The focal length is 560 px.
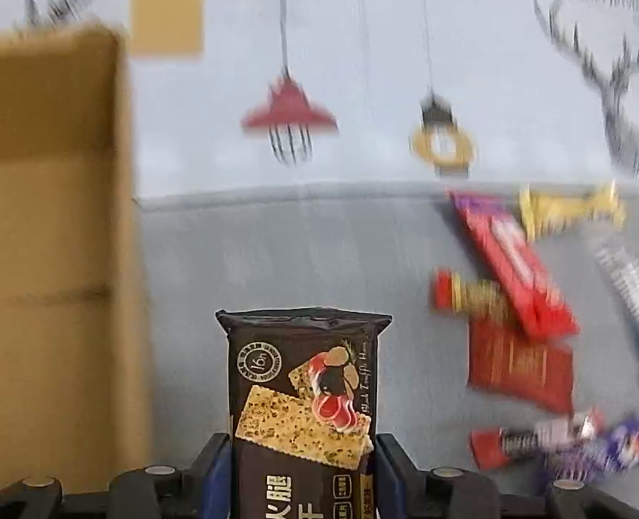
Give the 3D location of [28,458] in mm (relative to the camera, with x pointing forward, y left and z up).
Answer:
(239, 146, -96)

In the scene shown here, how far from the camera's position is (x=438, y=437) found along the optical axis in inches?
12.40

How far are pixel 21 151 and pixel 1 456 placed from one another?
21.6 cm

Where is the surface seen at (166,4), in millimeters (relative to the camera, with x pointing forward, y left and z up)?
(411, 122, 210)

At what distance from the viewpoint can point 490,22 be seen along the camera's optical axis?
499 mm

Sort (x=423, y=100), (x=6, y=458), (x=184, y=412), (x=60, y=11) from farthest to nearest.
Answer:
(x=423, y=100) → (x=60, y=11) → (x=184, y=412) → (x=6, y=458)

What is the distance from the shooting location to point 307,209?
0.419 m

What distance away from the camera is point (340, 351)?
15.6 cm

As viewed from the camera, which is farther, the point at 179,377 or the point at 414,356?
the point at 414,356

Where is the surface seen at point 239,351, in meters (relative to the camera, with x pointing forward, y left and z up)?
(0.155, 0.022, -0.026)

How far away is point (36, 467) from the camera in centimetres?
23.7

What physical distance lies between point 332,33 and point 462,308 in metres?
0.257

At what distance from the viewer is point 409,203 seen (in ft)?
1.444

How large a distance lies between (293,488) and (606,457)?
0.264 metres

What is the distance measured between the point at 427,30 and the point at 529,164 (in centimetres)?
15.6

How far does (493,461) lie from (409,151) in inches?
10.52

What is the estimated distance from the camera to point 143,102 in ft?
1.363

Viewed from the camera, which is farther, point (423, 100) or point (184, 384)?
point (423, 100)

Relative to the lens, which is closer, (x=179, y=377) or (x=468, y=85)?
(x=179, y=377)

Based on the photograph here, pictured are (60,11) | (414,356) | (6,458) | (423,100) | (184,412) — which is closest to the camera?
(6,458)

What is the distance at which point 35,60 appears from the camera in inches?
12.06

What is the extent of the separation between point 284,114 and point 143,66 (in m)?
0.122

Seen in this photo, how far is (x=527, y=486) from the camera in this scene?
0.976ft
